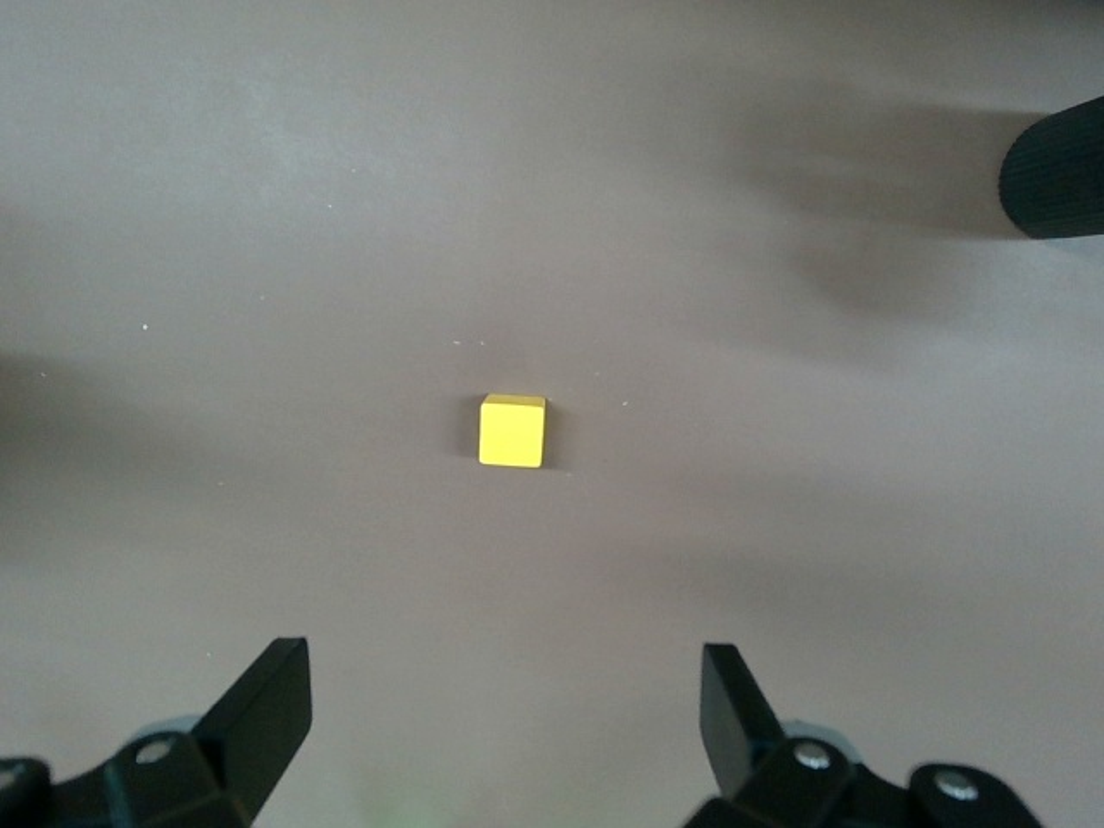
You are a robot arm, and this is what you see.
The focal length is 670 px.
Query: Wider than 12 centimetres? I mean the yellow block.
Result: no
